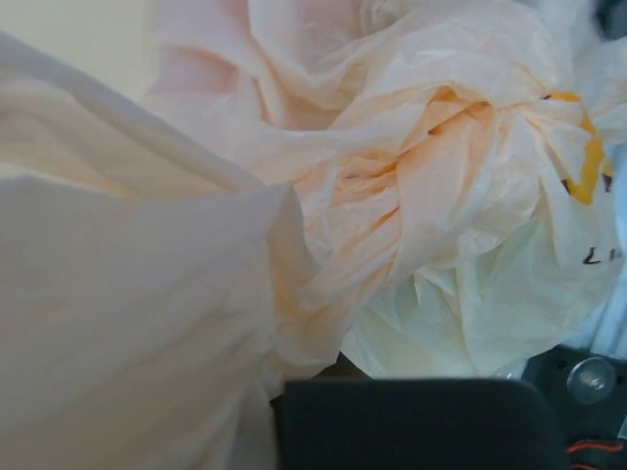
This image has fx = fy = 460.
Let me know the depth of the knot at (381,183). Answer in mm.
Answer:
196 millimeters
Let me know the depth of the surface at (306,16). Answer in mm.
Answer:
227 millimeters
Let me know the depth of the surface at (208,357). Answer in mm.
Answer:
87 millimeters
